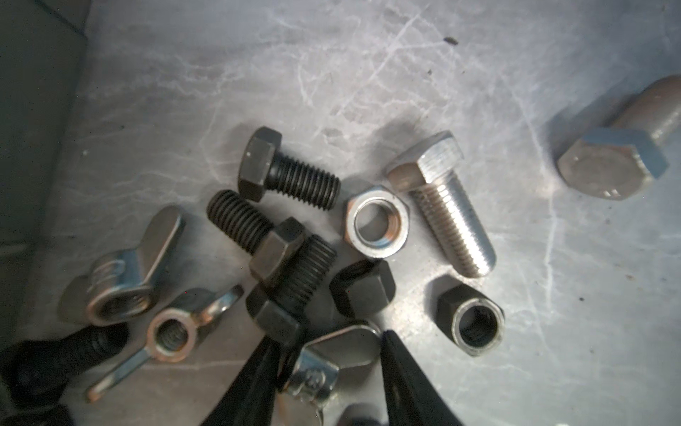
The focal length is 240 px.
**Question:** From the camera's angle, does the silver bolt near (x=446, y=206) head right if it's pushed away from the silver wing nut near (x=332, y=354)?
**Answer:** Yes

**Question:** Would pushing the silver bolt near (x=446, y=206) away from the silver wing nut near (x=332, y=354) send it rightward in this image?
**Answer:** Yes

